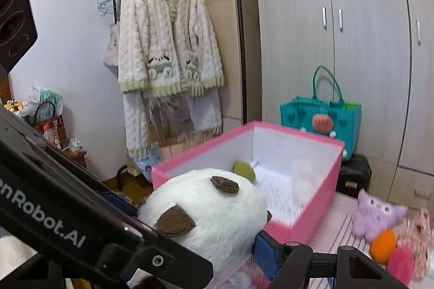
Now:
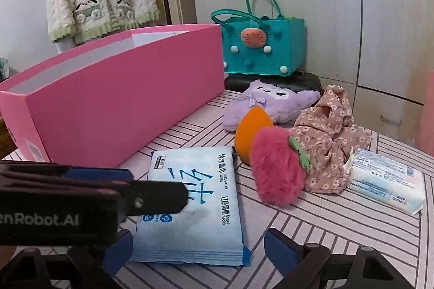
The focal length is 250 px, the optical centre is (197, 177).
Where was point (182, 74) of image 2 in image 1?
[329, 190]
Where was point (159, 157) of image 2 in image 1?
hidden
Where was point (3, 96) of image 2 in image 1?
hidden
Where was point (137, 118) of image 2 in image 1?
[310, 229]
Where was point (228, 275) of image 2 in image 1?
out of view
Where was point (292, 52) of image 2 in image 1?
[353, 138]
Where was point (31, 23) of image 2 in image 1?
[89, 63]
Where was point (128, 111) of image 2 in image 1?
[310, 225]
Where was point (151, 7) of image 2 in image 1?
[217, 73]
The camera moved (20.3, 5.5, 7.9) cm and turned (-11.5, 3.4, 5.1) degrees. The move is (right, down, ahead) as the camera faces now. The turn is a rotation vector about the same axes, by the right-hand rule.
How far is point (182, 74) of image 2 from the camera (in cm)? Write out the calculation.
Match in image 1: (329, 190)
Lens distortion: too large to triangulate
Depth ≈ 28.4 cm
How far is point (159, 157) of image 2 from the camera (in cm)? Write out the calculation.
Match in image 1: hidden, so can't triangulate
Depth ≈ 22.8 cm
